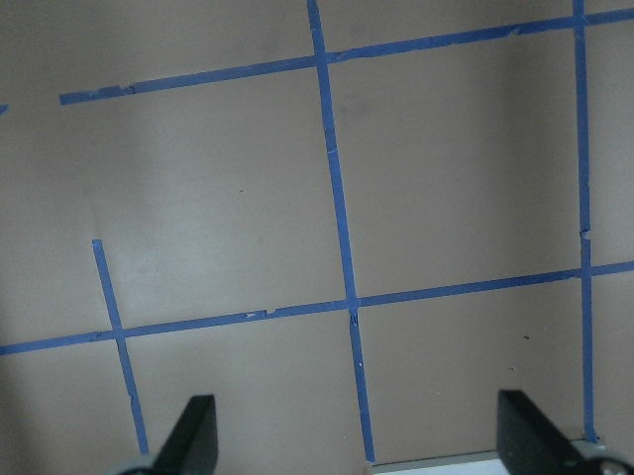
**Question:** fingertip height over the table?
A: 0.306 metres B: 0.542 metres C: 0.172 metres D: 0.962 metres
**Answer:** A

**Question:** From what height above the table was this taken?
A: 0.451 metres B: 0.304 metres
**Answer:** A

